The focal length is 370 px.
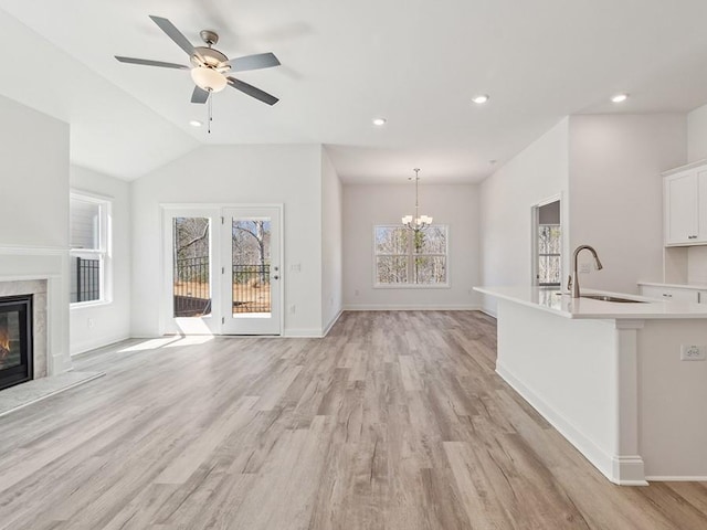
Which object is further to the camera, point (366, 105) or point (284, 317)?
point (284, 317)

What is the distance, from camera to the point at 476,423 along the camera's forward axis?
8.66 feet

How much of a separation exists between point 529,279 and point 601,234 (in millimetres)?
1501

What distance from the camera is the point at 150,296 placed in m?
5.77

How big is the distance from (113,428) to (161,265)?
3609 mm

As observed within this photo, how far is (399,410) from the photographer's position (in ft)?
9.48

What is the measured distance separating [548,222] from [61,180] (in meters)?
8.23

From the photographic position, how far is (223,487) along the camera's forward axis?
1908mm

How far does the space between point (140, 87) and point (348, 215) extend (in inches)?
220

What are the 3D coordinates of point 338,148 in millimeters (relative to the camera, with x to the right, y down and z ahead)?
(-242, -1894, 5941)

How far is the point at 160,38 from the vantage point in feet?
9.76

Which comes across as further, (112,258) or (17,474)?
(112,258)

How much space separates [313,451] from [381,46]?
3.15m

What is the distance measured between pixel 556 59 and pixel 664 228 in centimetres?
274

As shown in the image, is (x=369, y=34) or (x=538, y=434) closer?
(x=538, y=434)

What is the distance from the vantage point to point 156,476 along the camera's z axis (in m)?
2.01

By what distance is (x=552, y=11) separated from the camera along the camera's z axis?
2.64 meters

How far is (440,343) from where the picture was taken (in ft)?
17.1

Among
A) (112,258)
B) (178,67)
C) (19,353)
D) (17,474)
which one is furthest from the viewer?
(112,258)

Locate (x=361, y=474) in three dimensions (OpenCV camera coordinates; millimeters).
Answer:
(46, 1161, 2027)

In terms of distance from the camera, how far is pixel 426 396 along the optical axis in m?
3.17

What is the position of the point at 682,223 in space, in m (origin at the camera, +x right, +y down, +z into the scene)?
(3.82, -0.48, 4.25)

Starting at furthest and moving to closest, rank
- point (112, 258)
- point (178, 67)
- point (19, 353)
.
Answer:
point (112, 258), point (19, 353), point (178, 67)
